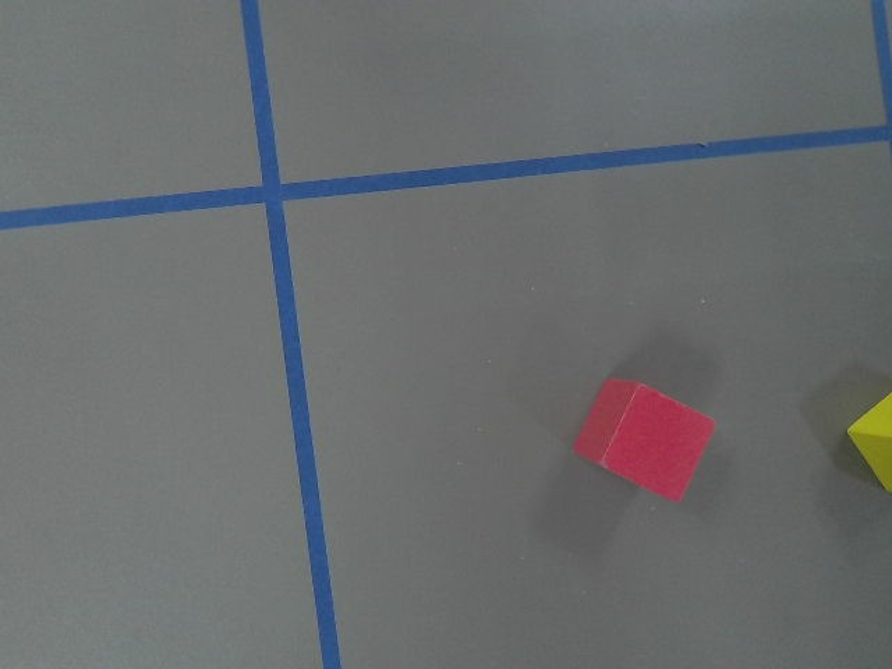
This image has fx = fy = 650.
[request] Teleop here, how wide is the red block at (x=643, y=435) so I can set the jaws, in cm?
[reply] Just about 6.4 centimeters.
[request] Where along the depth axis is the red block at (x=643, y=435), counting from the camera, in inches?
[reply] It's roughly 13.7 inches from the lens.
